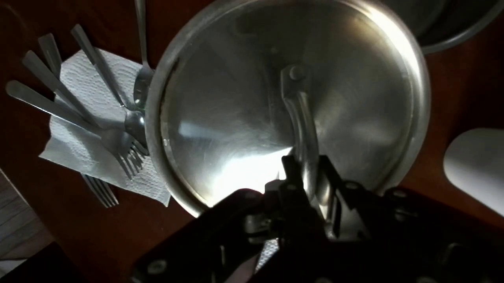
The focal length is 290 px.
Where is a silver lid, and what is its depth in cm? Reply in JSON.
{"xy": [252, 109], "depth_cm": 17.9}
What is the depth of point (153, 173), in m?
0.347
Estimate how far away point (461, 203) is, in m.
0.332
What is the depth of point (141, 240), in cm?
36.5
